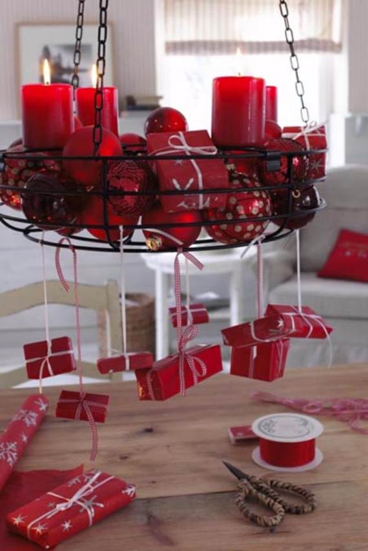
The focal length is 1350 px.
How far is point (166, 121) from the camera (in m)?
1.911
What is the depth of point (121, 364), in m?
1.857
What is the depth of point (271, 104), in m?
2.028
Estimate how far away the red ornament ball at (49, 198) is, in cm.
171.5
